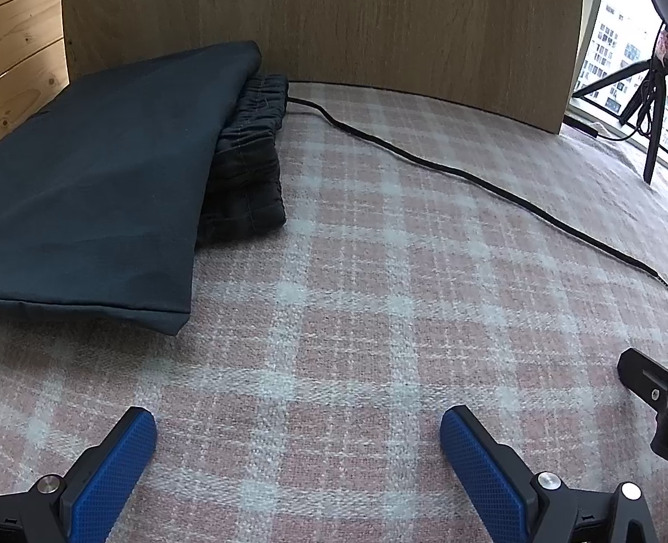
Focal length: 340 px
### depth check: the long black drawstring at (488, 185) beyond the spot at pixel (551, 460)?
Yes.

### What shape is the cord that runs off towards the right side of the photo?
It is long and thin with a gentle curve.

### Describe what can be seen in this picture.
A dark fabric item with a gathered edge and a long black cord lies on a pink and white plaid cloth in front of a wooden panel, with blue-padded gripper fingers at the bottom and part of a tripod by a window at the upper right.

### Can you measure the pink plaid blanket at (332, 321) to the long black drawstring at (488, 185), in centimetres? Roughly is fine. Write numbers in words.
Fourteen centimetres.

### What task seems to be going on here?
Possibly handling a dark fabric bag

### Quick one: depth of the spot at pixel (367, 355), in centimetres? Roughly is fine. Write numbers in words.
Thirteen centimetres.

